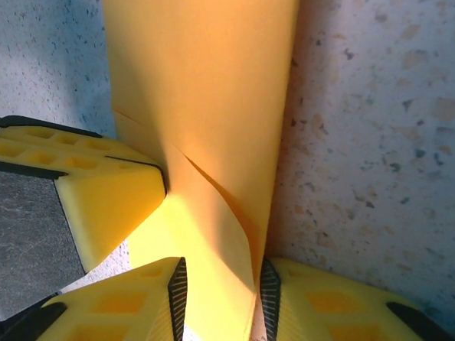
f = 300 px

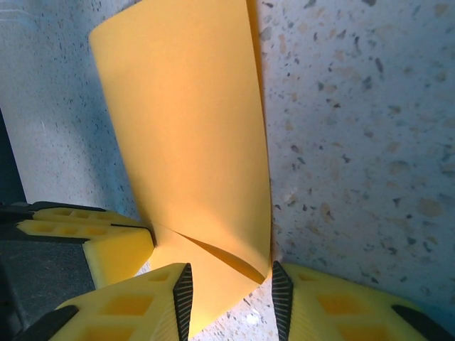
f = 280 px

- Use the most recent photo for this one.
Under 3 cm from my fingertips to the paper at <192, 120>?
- no
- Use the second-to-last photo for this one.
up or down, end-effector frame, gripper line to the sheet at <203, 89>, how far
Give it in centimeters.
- 5.1 cm up
